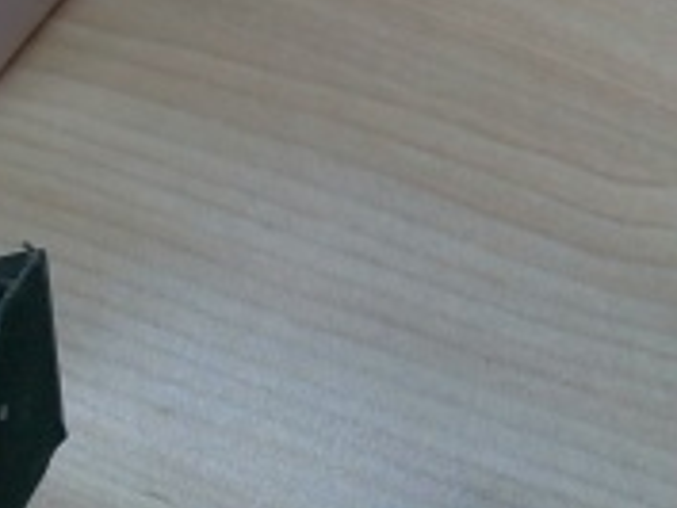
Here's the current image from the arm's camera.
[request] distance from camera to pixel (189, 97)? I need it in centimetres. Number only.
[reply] 17.6
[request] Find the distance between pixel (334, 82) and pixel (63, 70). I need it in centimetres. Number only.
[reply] 5.9
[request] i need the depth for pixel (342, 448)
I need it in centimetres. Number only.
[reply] 14.6
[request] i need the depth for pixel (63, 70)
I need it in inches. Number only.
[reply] 7.0
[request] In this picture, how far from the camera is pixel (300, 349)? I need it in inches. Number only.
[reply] 6.0
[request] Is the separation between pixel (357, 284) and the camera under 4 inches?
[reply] no
